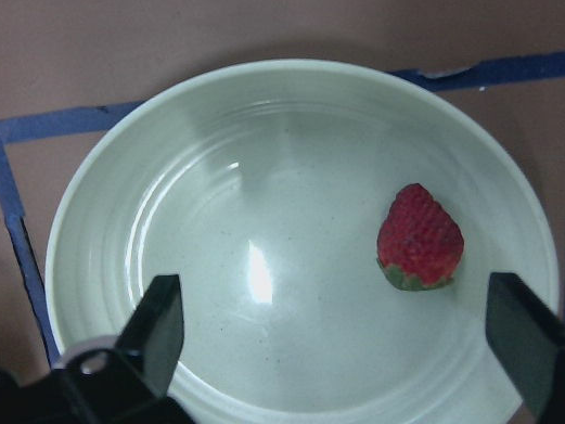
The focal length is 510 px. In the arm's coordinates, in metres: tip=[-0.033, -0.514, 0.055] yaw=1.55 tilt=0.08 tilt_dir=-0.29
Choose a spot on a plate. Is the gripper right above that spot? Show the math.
Plate: pixel (251, 180)
Spot straight below the gripper: (331, 224)
Offset right in the picture ≈ -0.031 m
Offset up in the picture ≈ 0.019 m
Picture right, in the arm's axes = (cos(yaw), sin(yaw)) = (cos(1.55), sin(1.55)) = (0.021, 1.000)
Picture up, in the arm's axes = (-sin(yaw), cos(yaw)) = (-1.000, 0.021)
Move = offset right × picture right + offset up × picture up = -0.031 × (0.021, 1.000) + 0.019 × (-1.000, 0.021) = (-0.020, -0.031) m
Target = tip + move = (-0.033, -0.514) + (-0.020, -0.031) = (-0.053, -0.545) m
Distance to move = √((-0.020)² + (-0.031)²) = 0.037 m
Lined up (within 0.02 m)? 0.037 ≥ 0.02, so no
